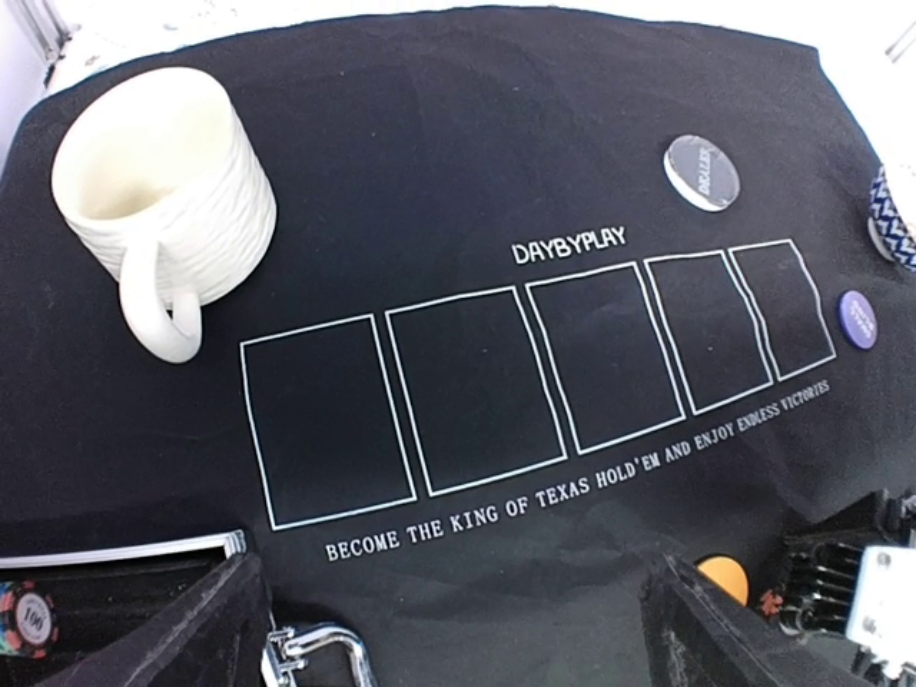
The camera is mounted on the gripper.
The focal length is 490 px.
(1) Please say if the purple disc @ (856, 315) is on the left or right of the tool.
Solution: Right, as far as I can tell.
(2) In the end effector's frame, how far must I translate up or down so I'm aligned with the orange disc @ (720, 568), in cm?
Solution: The gripper should go 12.6cm down.
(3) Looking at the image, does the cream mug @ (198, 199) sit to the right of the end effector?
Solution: no
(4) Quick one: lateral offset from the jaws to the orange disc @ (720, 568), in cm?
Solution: 14.8cm right.
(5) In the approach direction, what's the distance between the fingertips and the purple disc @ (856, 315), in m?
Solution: 0.209m from the fingertips.
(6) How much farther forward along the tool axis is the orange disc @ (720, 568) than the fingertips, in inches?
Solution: Looks like 3.3in.
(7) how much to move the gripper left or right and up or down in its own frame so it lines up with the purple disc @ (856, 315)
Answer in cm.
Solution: Shift 31.3cm right and 2.3cm down.
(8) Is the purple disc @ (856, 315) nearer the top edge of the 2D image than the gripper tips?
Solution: Yes.
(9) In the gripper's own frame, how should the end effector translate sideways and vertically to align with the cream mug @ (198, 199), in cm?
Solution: Shift 10.5cm left and 6.3cm up.
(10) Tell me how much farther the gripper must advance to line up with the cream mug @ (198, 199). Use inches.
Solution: I'd say 4.7in.
